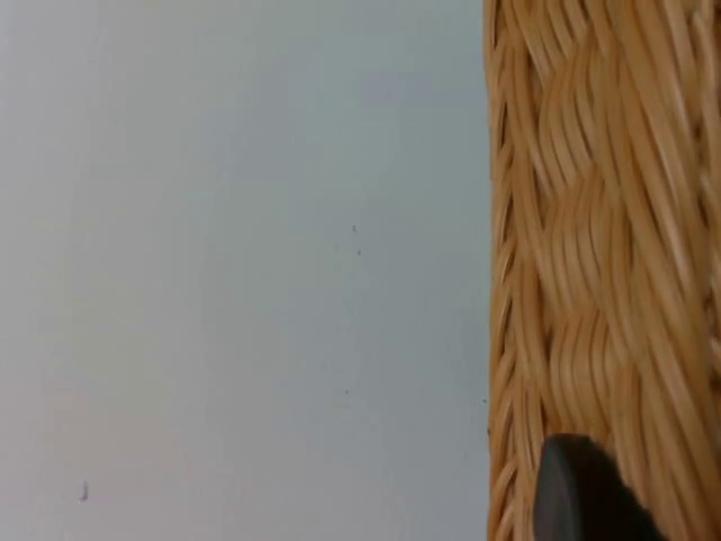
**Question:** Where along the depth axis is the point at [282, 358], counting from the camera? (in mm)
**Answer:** 289 millimeters.

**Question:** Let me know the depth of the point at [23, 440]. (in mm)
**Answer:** 235 millimeters.

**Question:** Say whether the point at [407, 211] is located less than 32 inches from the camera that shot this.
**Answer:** Yes.

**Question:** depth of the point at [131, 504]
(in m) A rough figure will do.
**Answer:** 0.25 meters.

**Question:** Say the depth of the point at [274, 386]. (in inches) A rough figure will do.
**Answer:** 11 inches.

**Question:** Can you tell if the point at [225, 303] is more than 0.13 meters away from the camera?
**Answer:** Yes.

